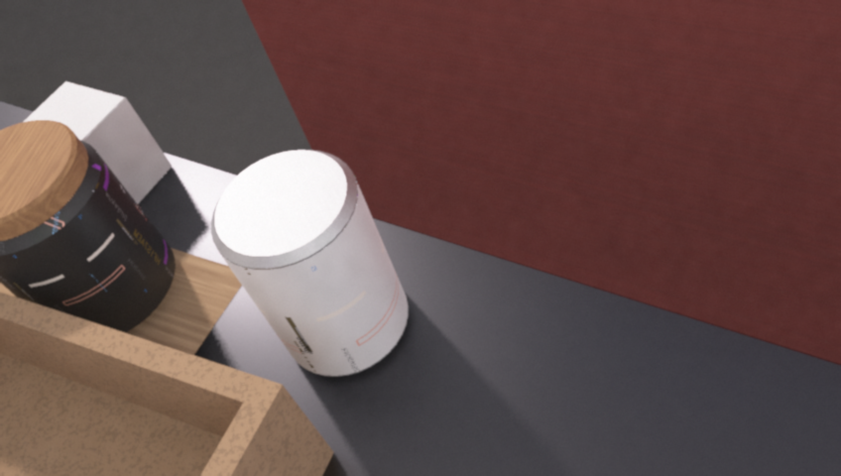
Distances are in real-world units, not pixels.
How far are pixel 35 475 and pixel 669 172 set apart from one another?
631 millimetres

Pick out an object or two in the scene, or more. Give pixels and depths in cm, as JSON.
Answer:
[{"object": "can", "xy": [312, 261], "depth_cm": 35.4}]

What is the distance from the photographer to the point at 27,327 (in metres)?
0.408

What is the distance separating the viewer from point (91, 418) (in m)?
0.450

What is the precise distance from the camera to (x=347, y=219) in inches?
14.13

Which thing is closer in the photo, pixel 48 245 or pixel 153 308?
pixel 48 245

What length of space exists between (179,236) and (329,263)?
21.1 cm

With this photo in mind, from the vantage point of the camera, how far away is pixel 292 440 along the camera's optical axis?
0.366 m

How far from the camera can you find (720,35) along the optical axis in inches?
25.54

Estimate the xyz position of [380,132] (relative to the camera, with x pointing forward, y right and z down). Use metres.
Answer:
(1.020, -0.052, -0.138)

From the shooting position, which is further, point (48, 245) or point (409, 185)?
point (409, 185)

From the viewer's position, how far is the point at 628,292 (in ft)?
3.331

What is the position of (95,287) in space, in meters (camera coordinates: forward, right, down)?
(0.448, -0.186, 0.028)

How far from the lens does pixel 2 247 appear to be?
16.20 inches

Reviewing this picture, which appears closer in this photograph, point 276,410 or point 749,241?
point 276,410

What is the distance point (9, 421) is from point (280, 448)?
20.8cm

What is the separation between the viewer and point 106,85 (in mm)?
2157

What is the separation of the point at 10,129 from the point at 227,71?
66.39 inches
